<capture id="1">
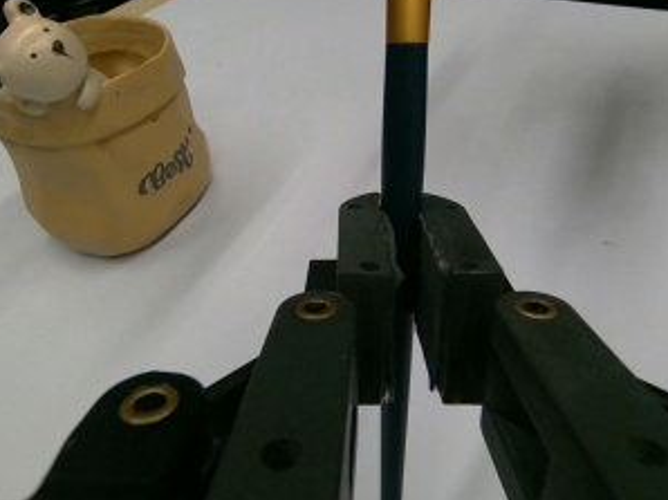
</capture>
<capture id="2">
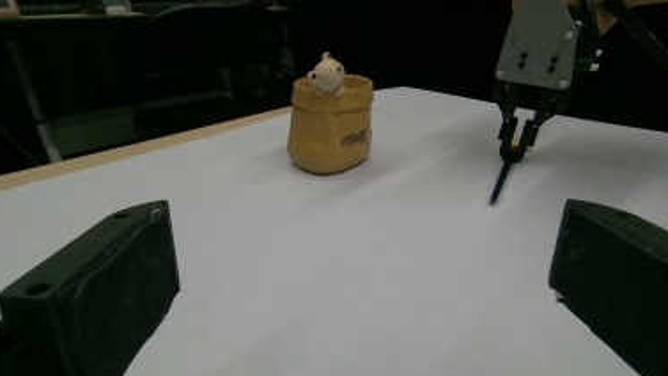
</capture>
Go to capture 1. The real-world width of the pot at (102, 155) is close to 7.4 cm.
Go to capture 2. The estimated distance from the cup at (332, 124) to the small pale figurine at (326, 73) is 4.5 cm.
